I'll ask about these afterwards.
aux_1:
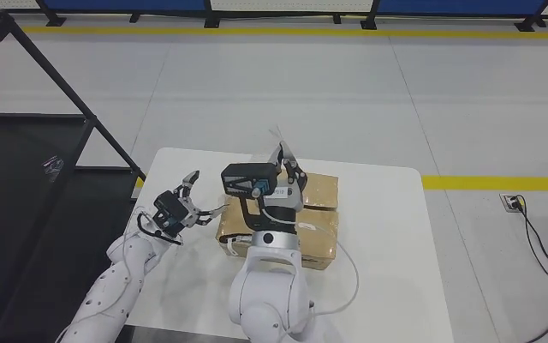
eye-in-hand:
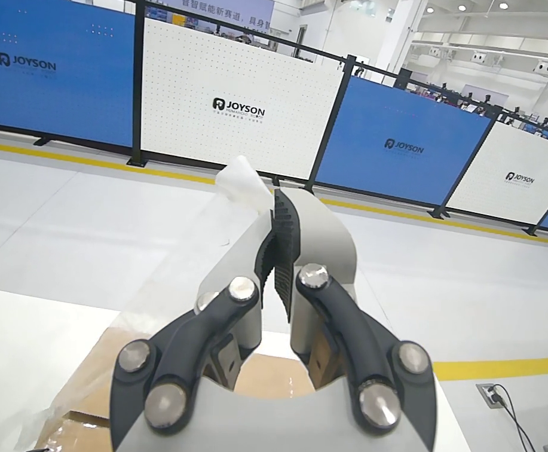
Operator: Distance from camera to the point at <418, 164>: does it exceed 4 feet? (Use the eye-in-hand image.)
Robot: Yes.
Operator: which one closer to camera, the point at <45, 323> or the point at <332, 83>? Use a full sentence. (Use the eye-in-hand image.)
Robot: Out of the point at <45, 323> and the point at <332, 83>, closest to the camera is the point at <45, 323>.
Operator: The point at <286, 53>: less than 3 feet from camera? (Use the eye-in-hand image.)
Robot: No.
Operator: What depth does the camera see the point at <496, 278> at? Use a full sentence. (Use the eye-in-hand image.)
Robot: From where the picture was taken, the point at <496, 278> is about 7.0 feet away.
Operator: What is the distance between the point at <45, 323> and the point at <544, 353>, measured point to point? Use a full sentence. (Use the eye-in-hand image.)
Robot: Taking depth into account, the point at <45, 323> and the point at <544, 353> are 7.7 feet apart.
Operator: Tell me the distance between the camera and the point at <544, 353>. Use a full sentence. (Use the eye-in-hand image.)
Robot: Measured from the camera, the point at <544, 353> is 5.3 feet away.
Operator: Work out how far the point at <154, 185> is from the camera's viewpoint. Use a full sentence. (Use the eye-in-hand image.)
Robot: Measured from the camera, the point at <154, 185> is 6.8 feet away.
